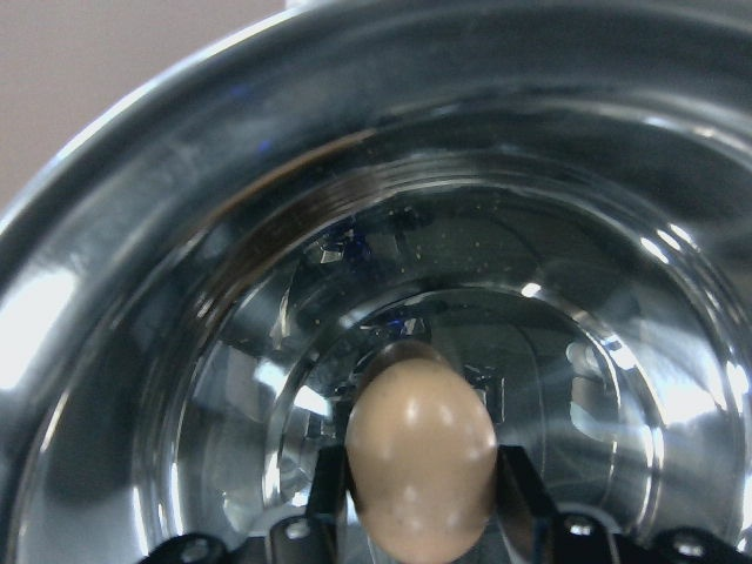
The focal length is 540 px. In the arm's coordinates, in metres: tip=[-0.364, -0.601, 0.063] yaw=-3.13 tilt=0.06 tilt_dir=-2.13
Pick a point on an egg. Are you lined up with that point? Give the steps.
Egg: pixel (418, 440)
Where the gripper would land: (421, 479)
Offset right in the picture ≈ -0.003 m
Offset up in the picture ≈ 0.019 m
Picture right, in the arm's axes = (cos(yaw), sin(yaw)) = (cos(-3.13), sin(-3.13)) = (-1.000, -0.012)
Picture up, in the arm's axes = (-sin(yaw), cos(yaw)) = (0.012, -1.000)
Move = offset right × picture right + offset up × picture up = -0.003 × (-1.000, -0.012) + 0.019 × (0.012, -1.000) = (0.003, -0.019) m
New position = tip + move = (-0.364, -0.601) + (0.003, -0.019) = (-0.361, -0.620) m
Distance to move = √(0.003² + (-0.019)²) = 0.019 m
Lined up (within 0.02 m)? 0.019 < 0.02, so yes
